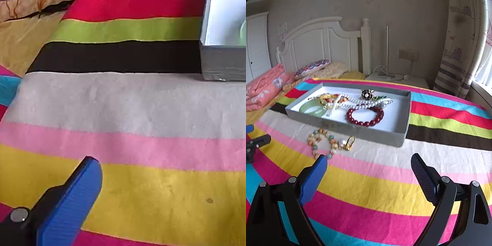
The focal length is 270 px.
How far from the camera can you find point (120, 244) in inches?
5.35

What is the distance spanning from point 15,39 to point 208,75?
688mm

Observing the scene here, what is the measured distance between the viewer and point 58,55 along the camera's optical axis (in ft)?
0.867

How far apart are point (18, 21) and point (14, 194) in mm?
782

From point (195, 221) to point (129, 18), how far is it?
228mm

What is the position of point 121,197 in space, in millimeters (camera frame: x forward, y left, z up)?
(153, 2, -43)

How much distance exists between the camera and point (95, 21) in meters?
0.295

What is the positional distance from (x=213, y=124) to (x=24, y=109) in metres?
0.160

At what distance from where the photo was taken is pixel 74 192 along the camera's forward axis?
0.101 metres

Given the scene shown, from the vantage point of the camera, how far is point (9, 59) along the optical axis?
0.639 m

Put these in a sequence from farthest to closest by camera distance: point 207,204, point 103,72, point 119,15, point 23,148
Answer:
point 119,15, point 103,72, point 23,148, point 207,204

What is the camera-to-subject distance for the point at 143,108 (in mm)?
190

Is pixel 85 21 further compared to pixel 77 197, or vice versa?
pixel 85 21

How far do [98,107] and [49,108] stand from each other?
0.046m

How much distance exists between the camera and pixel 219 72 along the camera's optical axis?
0.581 ft

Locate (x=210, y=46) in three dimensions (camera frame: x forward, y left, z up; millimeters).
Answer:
(163, -57, 50)

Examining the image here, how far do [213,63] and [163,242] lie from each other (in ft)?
0.400

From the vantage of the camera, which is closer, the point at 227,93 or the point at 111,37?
the point at 227,93

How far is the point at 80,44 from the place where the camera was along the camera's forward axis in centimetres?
26.7

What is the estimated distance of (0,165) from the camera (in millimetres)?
194

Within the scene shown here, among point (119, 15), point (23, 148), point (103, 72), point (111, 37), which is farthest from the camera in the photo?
point (119, 15)

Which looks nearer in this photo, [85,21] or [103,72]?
[103,72]

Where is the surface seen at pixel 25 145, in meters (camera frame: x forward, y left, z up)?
(0.200, 0.078, -0.019)
